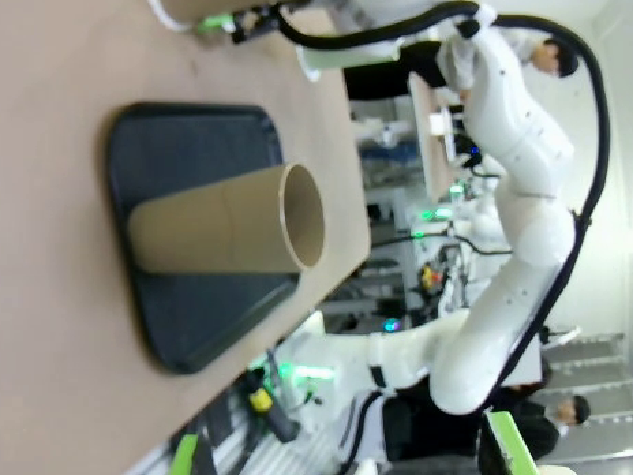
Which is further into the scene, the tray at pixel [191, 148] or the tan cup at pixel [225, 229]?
The tray.
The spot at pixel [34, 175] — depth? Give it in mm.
Approx. 328mm.
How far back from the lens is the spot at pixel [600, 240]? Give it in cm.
Approx. 459.2cm.
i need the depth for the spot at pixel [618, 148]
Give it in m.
Approx. 4.497m.
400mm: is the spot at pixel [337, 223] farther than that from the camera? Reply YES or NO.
YES.
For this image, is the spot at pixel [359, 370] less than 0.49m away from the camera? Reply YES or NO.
NO.
